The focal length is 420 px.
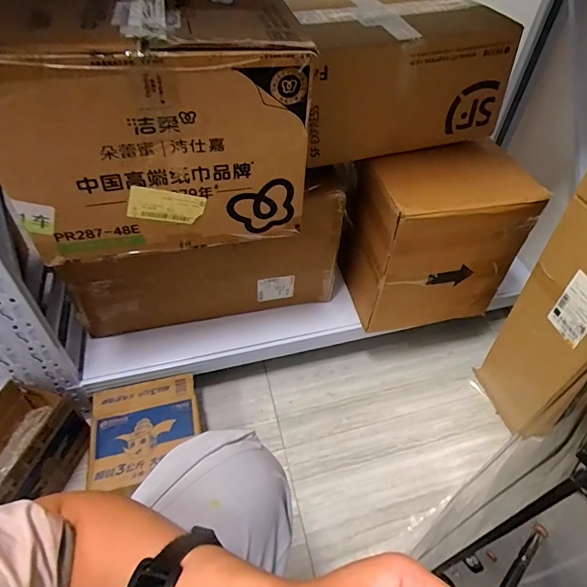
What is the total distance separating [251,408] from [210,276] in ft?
1.064

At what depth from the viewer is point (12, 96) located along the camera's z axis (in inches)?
18.20

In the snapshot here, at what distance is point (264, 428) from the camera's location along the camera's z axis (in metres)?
0.965

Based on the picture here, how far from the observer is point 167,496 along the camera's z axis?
431 millimetres

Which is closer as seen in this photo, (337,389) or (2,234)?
(2,234)

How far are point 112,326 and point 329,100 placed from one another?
65.3 cm

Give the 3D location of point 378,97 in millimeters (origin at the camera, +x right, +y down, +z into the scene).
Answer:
(153, -349, 711)

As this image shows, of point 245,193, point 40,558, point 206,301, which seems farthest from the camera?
point 206,301

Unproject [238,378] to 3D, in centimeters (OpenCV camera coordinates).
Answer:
(-12.5, 20.0, 103.6)

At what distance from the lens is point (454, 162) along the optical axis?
2.615 feet

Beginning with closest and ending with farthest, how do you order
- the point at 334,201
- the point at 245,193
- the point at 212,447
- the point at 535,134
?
the point at 212,447, the point at 245,193, the point at 334,201, the point at 535,134

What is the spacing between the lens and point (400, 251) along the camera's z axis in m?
0.759

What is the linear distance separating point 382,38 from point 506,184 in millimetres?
353

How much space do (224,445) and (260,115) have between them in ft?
1.294

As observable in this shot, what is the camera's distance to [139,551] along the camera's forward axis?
0.319 m

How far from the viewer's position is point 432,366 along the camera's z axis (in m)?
1.073

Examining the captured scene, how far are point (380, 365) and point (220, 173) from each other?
0.679 meters

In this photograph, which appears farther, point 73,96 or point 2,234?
point 2,234

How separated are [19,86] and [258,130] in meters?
0.259

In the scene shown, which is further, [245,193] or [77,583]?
[245,193]

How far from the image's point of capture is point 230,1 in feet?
1.909

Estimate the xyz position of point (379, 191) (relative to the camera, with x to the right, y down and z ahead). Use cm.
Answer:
(16.1, -19.0, 75.0)

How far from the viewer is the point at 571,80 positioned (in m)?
0.944
